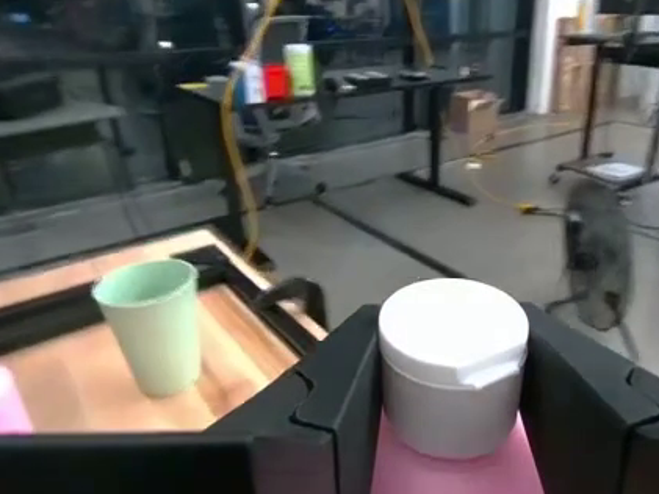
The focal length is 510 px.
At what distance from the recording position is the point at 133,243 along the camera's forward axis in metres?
2.896

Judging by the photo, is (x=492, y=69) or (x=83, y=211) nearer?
(x=83, y=211)

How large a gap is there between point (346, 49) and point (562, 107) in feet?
8.926

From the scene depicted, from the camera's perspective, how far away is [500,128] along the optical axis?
4.731m

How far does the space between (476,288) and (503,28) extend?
5492mm

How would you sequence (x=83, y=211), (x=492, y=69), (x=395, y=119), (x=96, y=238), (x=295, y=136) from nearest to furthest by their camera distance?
(x=96, y=238) → (x=83, y=211) → (x=295, y=136) → (x=395, y=119) → (x=492, y=69)

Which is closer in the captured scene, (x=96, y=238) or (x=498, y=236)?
(x=498, y=236)

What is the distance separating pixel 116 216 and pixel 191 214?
453 millimetres

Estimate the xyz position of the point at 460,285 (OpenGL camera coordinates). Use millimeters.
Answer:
(27, -8, -100)

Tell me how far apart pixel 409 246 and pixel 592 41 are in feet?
5.597

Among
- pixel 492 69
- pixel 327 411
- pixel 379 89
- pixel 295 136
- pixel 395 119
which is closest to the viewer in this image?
pixel 327 411

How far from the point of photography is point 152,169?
12.411ft

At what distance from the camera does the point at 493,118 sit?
458.7 centimetres

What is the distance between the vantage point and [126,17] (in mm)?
3397

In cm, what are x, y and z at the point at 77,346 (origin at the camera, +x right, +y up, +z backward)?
(-25.9, -10.3, -57.2)

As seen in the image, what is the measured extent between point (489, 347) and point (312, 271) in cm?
238.8

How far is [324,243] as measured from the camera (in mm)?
2748

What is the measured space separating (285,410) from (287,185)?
3.540 metres

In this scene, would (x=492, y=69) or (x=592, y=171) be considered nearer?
(x=592, y=171)

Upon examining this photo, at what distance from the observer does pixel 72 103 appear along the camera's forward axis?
3.511 ft

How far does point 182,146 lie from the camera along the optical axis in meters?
3.701

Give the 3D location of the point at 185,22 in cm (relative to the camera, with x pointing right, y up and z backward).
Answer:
(-95.7, 152.0, -354.5)

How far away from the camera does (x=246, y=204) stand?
2.734 metres
